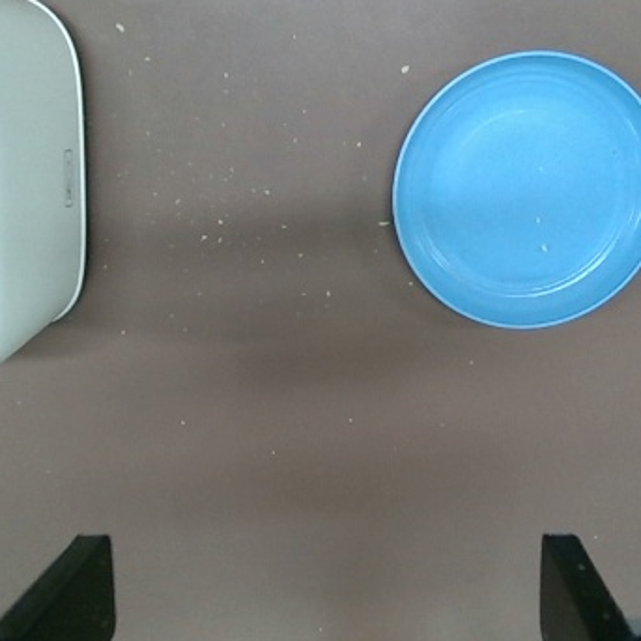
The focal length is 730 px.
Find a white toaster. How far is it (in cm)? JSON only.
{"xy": [6, 156], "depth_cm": 38.5}
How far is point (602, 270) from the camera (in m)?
0.543
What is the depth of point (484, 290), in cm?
54.5
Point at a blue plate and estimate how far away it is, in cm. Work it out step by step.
Pixel: (533, 185)
Opposite edges: (530, 51), (530, 327)
Apparent size = 327 − 51 = 276 px
True size ≈ 19.9 cm
Distance = focal length × true size / apparent size = 730 × 19.9 / 276 = 52.6 cm
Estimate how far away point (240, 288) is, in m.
0.545
